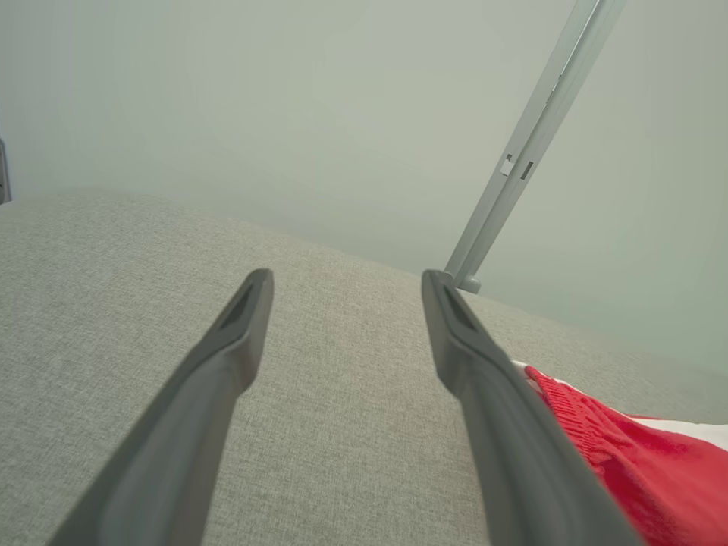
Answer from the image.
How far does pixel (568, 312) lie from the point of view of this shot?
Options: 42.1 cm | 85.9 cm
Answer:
85.9 cm
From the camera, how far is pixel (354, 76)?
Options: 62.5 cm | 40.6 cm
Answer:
62.5 cm
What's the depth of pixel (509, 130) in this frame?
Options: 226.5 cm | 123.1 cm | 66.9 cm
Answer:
66.9 cm
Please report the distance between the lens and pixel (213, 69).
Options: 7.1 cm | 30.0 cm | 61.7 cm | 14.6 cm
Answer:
61.7 cm
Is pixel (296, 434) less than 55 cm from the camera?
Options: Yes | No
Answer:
Yes
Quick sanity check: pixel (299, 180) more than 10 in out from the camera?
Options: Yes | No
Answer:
Yes
